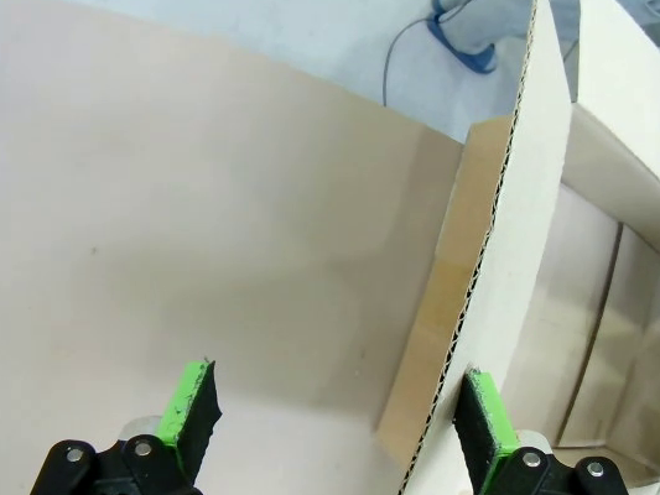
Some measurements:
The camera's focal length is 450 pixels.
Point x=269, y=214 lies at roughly 11 inches from the camera.
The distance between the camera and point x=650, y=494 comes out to 13 inches.
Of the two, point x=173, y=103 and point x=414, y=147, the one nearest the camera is point x=173, y=103.
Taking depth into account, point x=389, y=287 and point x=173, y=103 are 7 inches apart.
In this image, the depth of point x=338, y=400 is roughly 12 inches.
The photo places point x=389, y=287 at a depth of 12 inches.
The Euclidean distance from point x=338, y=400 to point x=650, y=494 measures 14 inches.
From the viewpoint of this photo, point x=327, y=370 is 12 inches away.
